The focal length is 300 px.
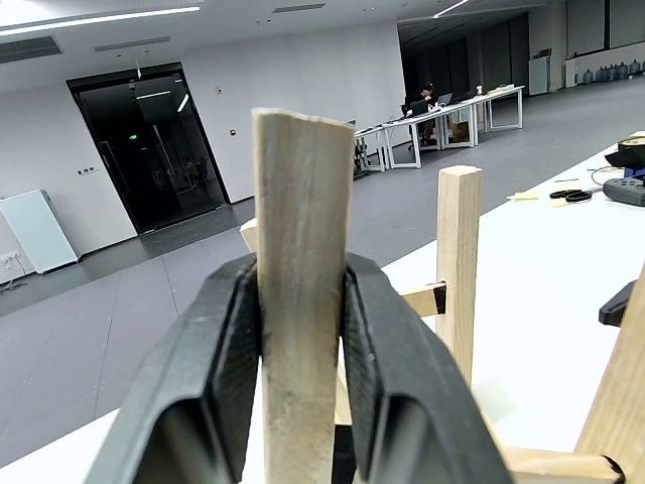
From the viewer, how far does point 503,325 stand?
13.97 inches

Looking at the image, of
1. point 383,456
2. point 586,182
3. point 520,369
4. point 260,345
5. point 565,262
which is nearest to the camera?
point 383,456

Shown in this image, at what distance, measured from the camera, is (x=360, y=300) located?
0.068 metres

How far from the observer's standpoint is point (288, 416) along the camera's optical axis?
8.6 centimetres

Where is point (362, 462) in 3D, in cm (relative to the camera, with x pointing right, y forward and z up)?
(0.9, 6.4, -4.4)

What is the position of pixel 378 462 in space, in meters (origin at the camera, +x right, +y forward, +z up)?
(0.011, 0.059, -0.040)

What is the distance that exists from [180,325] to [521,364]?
0.345m

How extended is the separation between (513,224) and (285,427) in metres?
0.633

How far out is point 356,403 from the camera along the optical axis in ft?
0.219

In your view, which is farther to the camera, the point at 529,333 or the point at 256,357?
the point at 529,333

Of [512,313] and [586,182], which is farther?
[586,182]

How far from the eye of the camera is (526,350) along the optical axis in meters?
0.316

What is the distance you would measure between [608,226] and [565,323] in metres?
0.271

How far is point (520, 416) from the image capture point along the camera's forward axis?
0.256m

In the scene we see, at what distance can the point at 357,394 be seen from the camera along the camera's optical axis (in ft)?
0.214

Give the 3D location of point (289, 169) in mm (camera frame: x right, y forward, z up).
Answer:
(-7, 71, 19)

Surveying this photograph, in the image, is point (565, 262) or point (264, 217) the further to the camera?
point (565, 262)

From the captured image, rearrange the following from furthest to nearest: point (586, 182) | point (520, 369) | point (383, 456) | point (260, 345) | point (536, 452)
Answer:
point (586, 182), point (520, 369), point (536, 452), point (260, 345), point (383, 456)

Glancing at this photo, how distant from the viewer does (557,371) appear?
28.4cm

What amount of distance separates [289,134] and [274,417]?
7.5 cm

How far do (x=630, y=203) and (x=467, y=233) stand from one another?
56.9 cm

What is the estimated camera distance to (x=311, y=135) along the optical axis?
0.070 meters

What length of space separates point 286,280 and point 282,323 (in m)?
0.011
